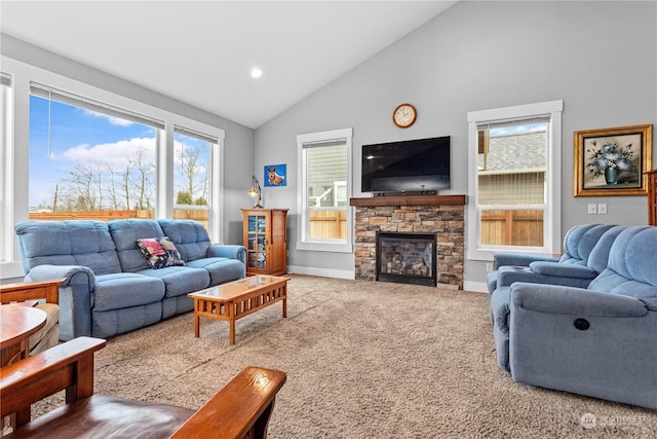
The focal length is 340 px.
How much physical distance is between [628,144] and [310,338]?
3.96m

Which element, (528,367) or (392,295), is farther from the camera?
(392,295)

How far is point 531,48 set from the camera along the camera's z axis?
412 cm

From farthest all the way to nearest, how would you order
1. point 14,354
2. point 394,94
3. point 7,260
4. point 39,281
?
point 394,94, point 7,260, point 39,281, point 14,354

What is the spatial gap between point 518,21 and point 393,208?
2.77 meters

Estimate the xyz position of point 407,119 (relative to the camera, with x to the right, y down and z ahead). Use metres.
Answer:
(1.11, -1.40, 4.79)

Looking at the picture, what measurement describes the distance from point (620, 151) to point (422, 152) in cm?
213

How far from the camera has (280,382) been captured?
88 cm

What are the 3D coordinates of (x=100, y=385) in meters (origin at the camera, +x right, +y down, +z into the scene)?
(-1.27, 0.92, 1.89)

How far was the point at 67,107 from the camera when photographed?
347 cm

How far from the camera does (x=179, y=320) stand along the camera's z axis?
3.11 m

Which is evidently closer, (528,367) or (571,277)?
(528,367)

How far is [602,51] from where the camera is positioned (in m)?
3.80

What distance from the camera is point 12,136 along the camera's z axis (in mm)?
2986

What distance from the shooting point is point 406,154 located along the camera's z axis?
476cm

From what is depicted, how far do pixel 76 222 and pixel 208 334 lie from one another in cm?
174

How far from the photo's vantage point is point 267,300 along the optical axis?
299cm

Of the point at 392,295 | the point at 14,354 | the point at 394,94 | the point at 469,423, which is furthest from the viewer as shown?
the point at 394,94

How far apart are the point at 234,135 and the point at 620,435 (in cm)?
555

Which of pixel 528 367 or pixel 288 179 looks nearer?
pixel 528 367

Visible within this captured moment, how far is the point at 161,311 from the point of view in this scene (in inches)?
118

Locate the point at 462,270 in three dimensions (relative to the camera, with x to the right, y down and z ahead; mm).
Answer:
(1759, 674, 4457)

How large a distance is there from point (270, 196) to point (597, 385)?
4.96m
